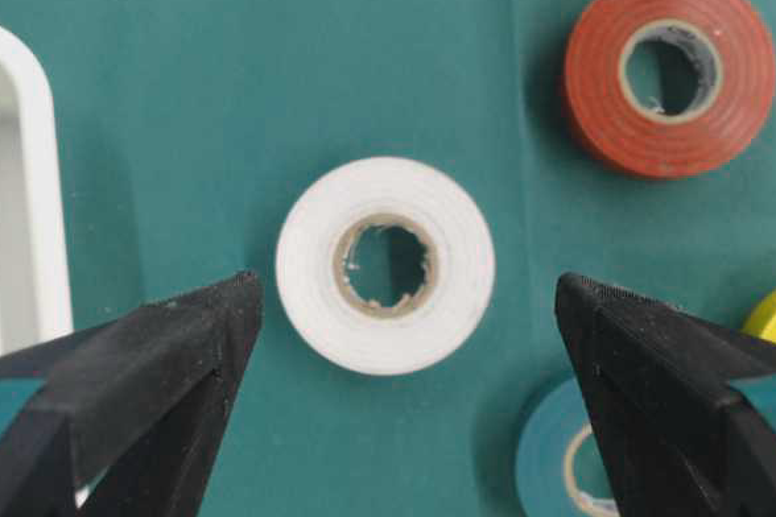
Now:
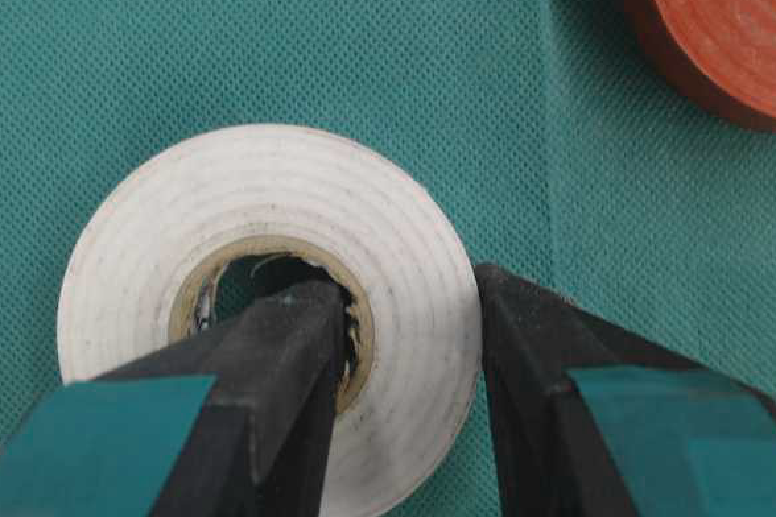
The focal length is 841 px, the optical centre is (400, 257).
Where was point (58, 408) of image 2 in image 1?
on the gripper
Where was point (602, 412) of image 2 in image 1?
on the gripper
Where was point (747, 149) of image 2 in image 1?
[630, 188]
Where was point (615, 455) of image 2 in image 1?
on the gripper
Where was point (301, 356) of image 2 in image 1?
on the gripper
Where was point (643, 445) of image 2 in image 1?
on the gripper
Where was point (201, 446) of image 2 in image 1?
on the gripper
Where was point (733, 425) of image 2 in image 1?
on the gripper
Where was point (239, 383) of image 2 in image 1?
on the gripper
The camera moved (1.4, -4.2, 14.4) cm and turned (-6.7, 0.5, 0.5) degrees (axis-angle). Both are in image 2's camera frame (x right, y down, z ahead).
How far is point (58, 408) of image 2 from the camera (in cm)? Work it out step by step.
In image 1: it moves with the camera, so can't triangulate
Estimated depth ≈ 8.2 cm
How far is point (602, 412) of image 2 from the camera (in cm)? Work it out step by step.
In image 1: it moves with the camera, so can't triangulate
Estimated depth ≈ 8.3 cm
